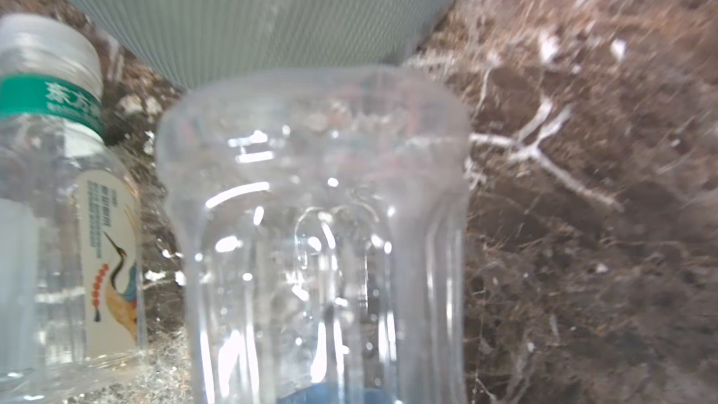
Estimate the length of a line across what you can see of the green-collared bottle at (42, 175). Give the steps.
Real size ≈ 16.0 cm
Endpoints: (41, 403), (44, 18)
Size in pixels = √((44 − 41)² + (403 − 18)²) = 385 px
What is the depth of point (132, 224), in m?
0.17
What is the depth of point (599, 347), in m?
0.14
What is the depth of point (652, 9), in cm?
15.4
